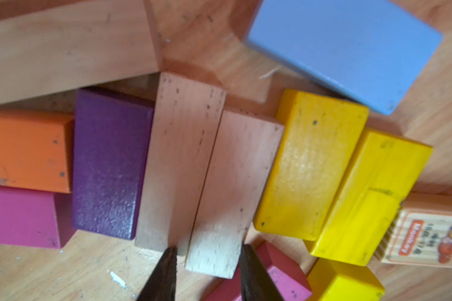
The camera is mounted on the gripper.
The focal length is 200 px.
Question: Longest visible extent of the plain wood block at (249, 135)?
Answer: 7.4 cm.

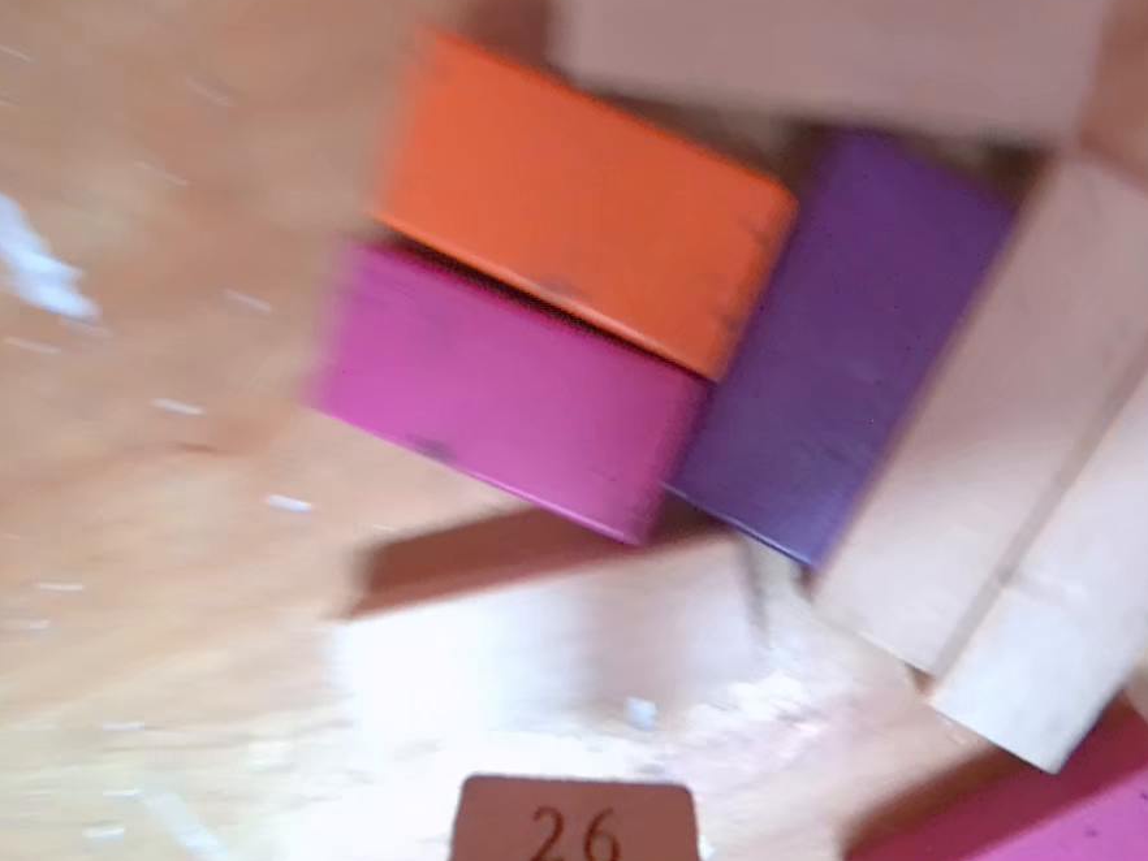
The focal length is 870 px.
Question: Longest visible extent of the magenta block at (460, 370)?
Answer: 6.0 cm.

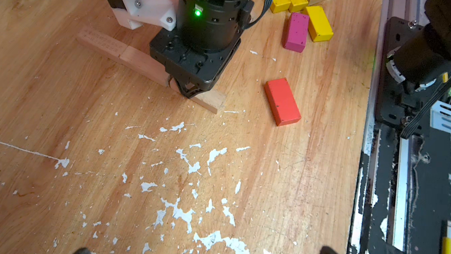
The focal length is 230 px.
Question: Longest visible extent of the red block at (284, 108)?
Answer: 6.2 cm.

